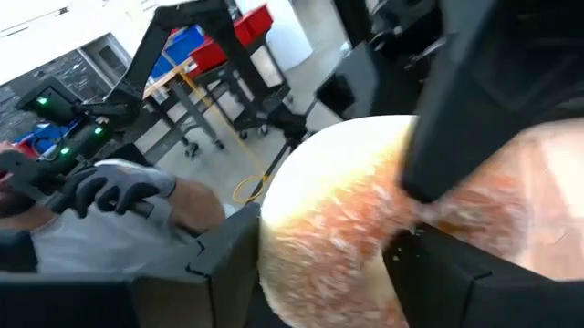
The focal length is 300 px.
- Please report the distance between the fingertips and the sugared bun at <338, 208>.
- 3 cm
